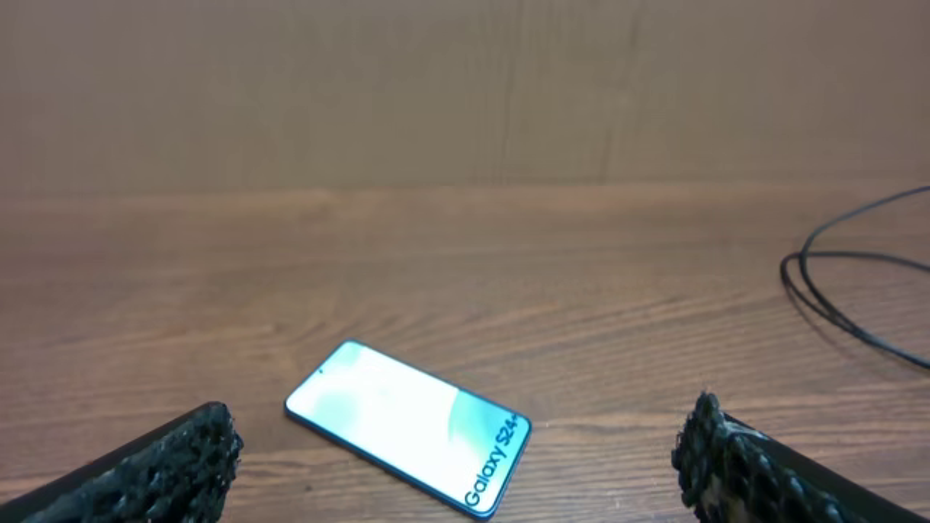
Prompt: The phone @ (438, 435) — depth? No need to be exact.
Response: 30 centimeters

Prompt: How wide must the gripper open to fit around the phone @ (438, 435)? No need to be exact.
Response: 7 centimeters

